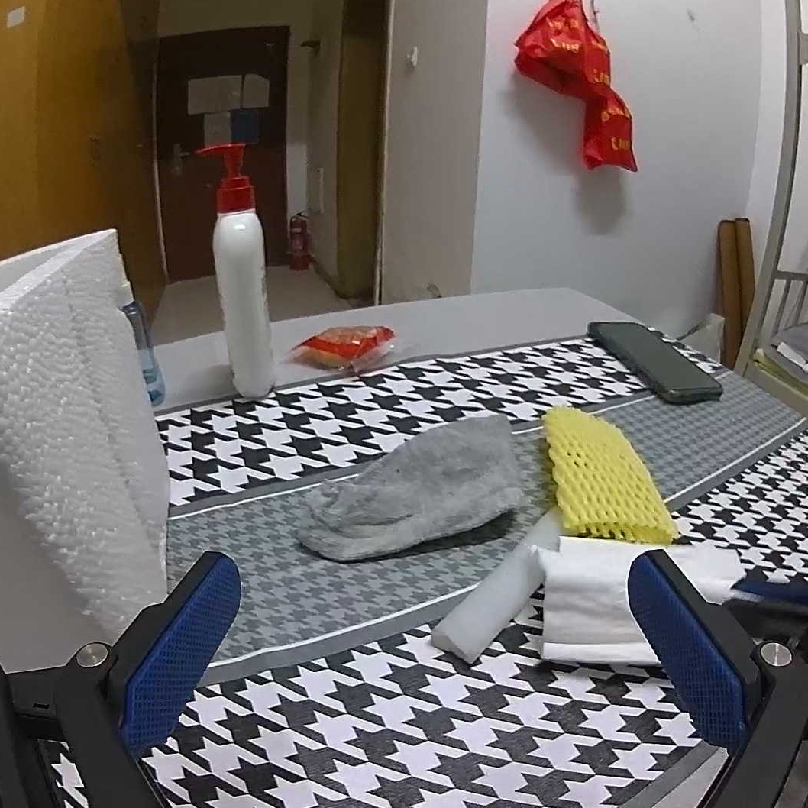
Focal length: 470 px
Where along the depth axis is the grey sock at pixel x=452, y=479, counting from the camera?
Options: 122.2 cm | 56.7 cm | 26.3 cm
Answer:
26.3 cm
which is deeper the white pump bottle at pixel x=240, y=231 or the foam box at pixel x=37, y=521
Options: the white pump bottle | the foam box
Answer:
the white pump bottle
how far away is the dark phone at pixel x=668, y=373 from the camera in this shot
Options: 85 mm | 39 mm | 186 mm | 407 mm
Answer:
407 mm
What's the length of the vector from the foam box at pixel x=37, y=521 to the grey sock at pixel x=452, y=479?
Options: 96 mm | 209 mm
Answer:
209 mm
